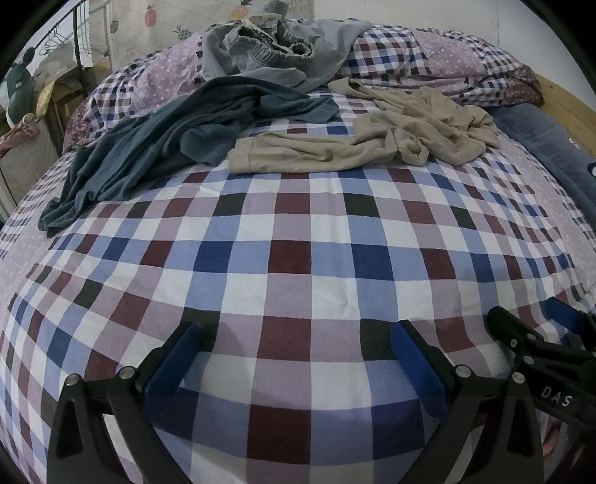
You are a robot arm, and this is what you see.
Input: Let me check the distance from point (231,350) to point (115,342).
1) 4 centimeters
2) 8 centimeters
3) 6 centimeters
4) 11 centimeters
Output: 2
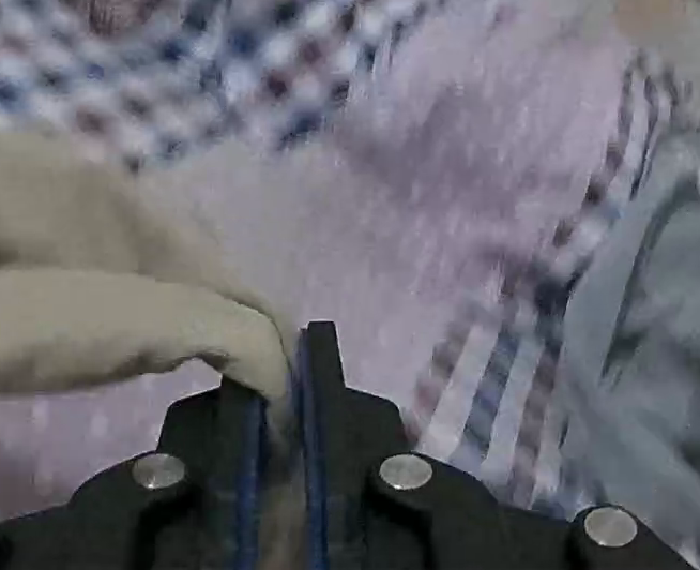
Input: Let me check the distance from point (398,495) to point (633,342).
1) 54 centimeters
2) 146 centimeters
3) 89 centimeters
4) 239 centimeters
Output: 1
